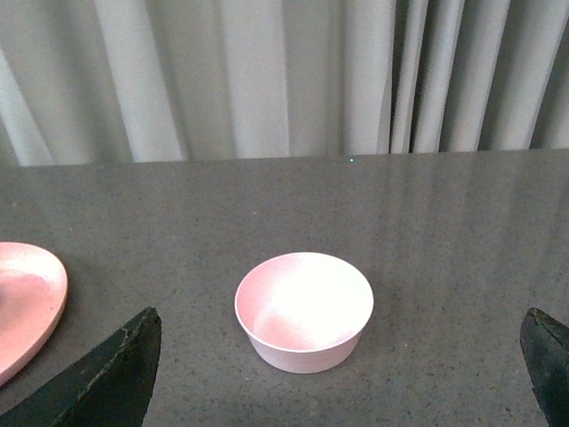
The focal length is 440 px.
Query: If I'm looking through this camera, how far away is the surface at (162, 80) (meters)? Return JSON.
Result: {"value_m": 0.67}
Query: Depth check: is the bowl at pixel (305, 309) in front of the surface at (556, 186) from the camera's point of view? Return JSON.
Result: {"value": true}
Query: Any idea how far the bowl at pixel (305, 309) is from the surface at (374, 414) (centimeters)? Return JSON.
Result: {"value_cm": 13}
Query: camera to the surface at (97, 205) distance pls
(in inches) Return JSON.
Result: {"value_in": 25}
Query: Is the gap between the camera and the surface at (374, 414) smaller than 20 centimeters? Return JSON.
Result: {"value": false}
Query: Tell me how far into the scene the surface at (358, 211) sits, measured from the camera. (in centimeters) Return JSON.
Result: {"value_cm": 59}
